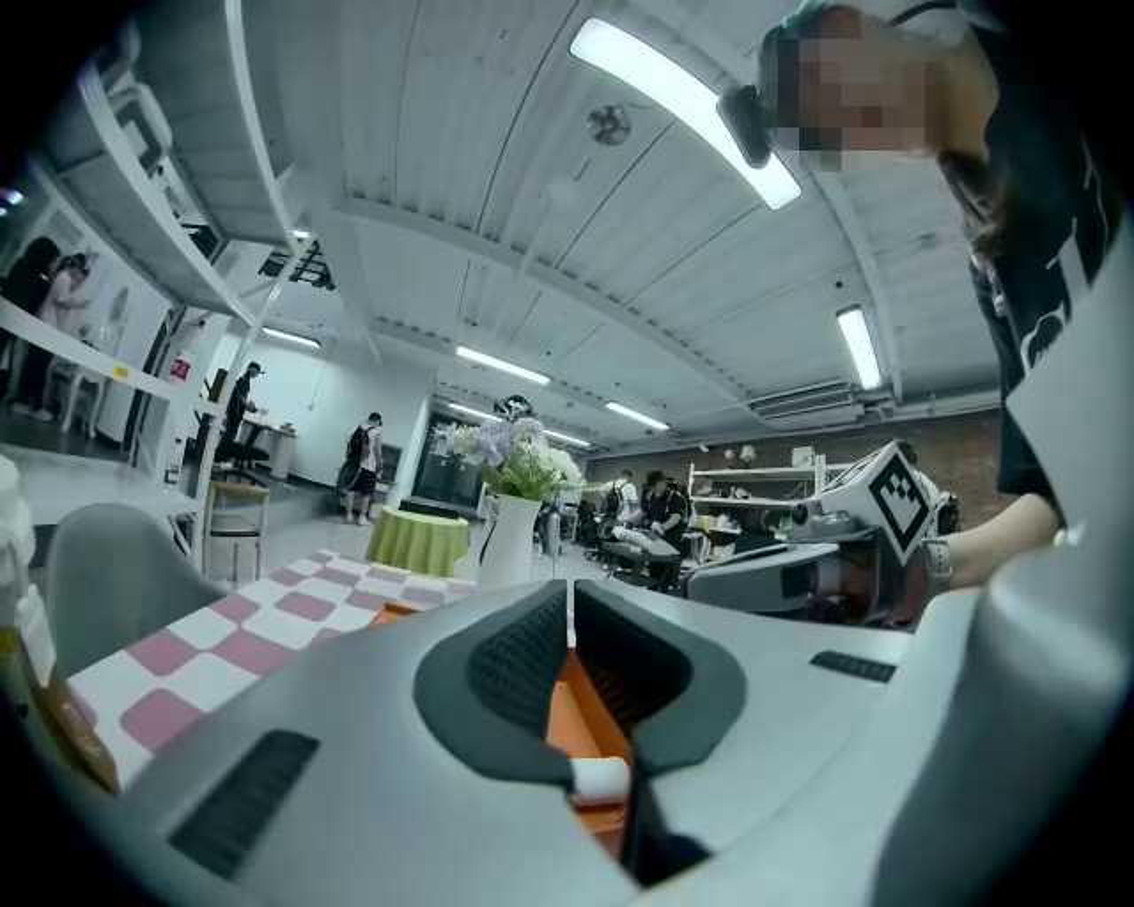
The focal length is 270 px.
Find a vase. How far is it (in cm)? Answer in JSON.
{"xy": [505, 565], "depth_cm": 41.5}
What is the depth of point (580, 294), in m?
2.151
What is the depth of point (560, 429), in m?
4.780
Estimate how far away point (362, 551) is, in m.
2.395
